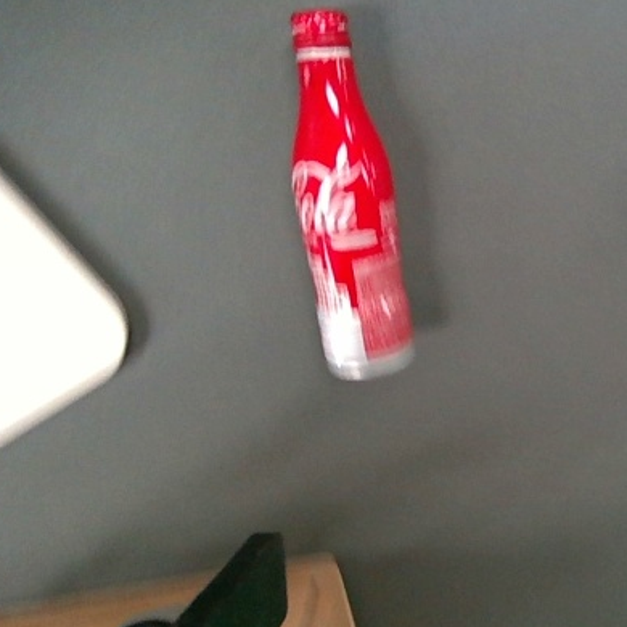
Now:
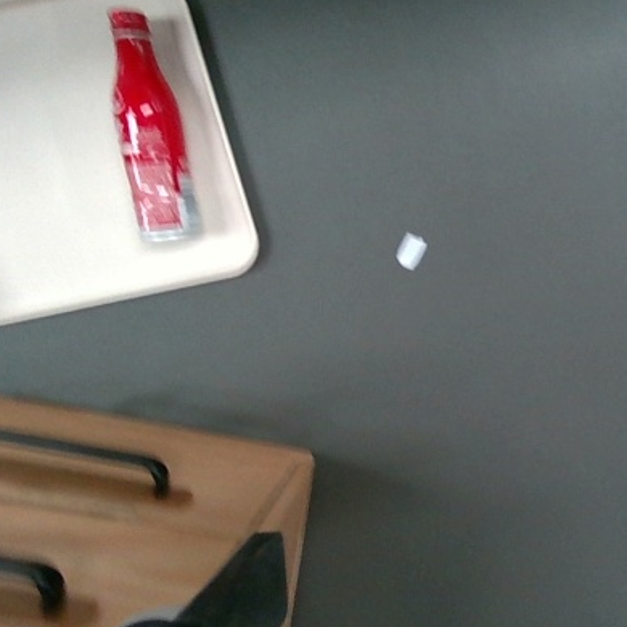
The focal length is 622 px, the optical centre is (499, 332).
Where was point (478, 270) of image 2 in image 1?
[485, 240]
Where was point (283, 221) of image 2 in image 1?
[155, 275]
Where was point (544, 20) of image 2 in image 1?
out of view
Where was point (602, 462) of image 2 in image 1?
out of view
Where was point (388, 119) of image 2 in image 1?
[245, 45]
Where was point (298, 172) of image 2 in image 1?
[141, 191]
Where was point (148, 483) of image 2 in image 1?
out of view
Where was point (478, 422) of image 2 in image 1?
[561, 452]
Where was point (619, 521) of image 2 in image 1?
out of view
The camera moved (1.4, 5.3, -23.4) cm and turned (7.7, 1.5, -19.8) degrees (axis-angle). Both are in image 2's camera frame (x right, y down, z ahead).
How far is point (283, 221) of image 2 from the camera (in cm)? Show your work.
Same point in image 1: (155, 275)
Lens distortion: small
Without the rotation = (155, 275) rotated by (-7.7, -1.5, 19.8) degrees = (165, 241)
Disparity in x = 165 − 283 = -118 px
Pixels from centre = 165 − 499 = -334 px
Depth = (focal length × move right − pixels from centre × move ahead) ÷ disparity = (622 × 1.4 − (-334) × (-23.4)) ÷ (-118) = (870.8 − 7815.6) ÷ (-118) = -6944.8 ÷ (-118) = 58.9 cm
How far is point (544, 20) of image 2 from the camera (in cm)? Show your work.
Same point in image 1: out of view, so can't triangulate
Depth by eye ≈ 55.3 cm
